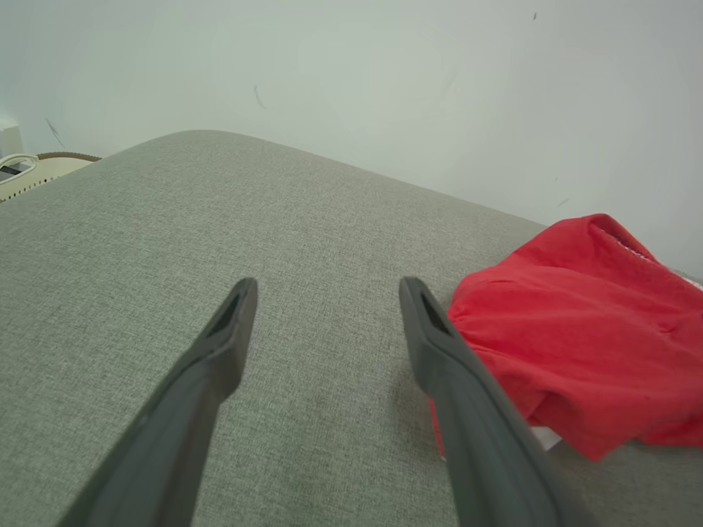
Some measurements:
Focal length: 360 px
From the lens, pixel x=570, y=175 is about 59.3cm away.
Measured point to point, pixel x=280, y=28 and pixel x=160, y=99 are 25.3cm apart.
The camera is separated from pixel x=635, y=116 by 53.8cm.
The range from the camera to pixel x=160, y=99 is 60.0cm.
